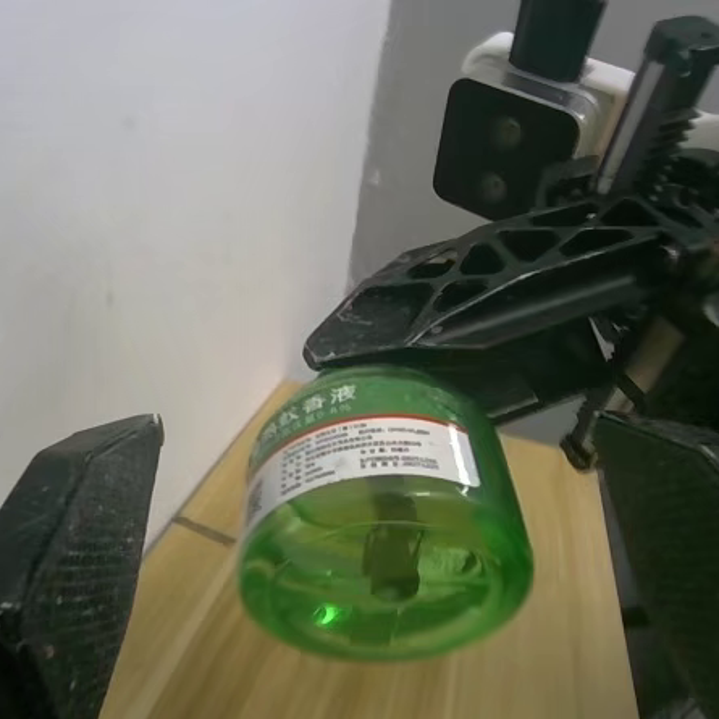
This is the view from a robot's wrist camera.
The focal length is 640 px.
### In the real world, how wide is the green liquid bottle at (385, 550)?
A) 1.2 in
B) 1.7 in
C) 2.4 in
B

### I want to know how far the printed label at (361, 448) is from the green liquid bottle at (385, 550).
0.7 in

